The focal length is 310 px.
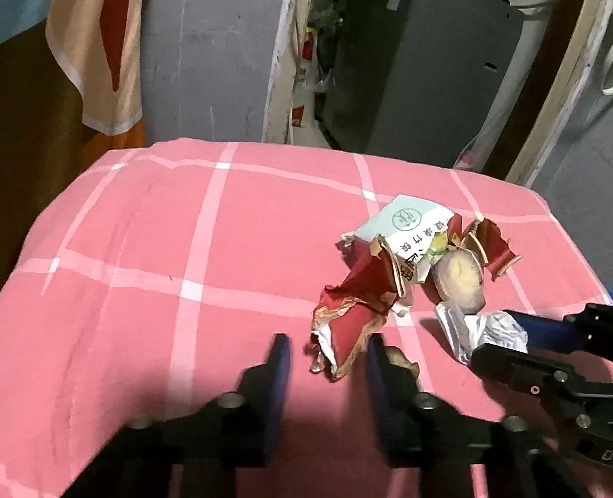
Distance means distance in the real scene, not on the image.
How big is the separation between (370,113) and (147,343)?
40.48 inches

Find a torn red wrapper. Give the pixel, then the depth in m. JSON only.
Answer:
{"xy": [353, 323], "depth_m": 0.121}

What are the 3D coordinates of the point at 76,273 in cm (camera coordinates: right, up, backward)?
(-10.5, -0.9, -10.9)

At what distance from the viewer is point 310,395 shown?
11.0 centimetres

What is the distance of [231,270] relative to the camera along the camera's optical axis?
0.141 m

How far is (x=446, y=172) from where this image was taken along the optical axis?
10.94 inches

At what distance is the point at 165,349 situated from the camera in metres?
0.106

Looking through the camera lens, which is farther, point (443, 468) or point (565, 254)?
point (565, 254)

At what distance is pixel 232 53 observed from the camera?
419 millimetres

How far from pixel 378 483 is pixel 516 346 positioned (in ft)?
0.321

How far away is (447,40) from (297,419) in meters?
1.056

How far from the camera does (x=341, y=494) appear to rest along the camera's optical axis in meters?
0.083

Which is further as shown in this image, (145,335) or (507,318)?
(507,318)

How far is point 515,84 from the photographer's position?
2.633 ft

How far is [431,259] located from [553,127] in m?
0.821

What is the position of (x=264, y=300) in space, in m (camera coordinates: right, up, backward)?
(-0.019, -0.023, -0.136)

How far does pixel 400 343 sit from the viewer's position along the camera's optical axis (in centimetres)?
13.9

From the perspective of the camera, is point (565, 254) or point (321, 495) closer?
point (321, 495)

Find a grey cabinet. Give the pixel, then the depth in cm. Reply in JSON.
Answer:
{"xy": [413, 65], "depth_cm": 78.7}
